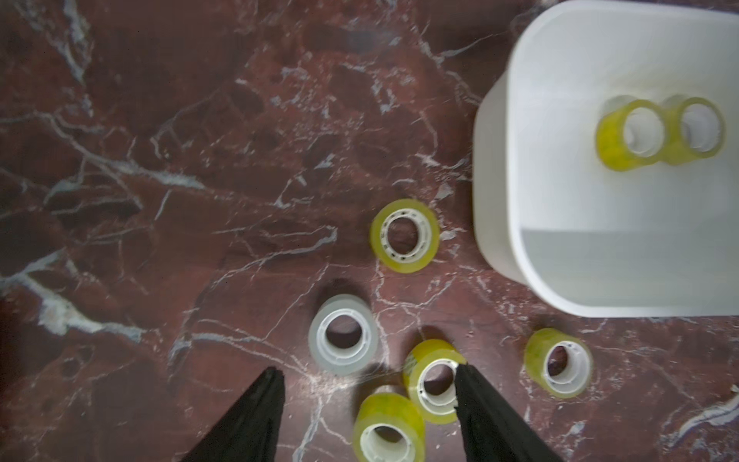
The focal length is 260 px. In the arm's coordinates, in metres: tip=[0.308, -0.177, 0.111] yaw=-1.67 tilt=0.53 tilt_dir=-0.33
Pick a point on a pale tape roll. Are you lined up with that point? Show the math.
Pale tape roll: at (342, 361)
Where the gripper would land: (353, 316)
Offset right in the picture: about -0.007 m
Offset up in the picture: about -0.028 m
Picture right, in the arm's axes = (cos(yaw), sin(yaw)) = (cos(-1.67), sin(-1.67)) = (-0.099, -0.995)
Picture up, in the arm's axes = (-sin(yaw), cos(yaw)) = (0.995, -0.099)
Move = offset right * picture right + offset up * picture up = -0.007 * (-0.099, -0.995) + (-0.028) * (0.995, -0.099) = (-0.027, 0.010) m
Target = tip + move = (0.308, -0.177) + (-0.027, 0.010) = (0.281, -0.167) m
Length of the move = sqrt((-0.027)^2 + 0.010^2) = 0.029 m
Lined up (within 0.02 m)? 0.029 >= 0.02, so no
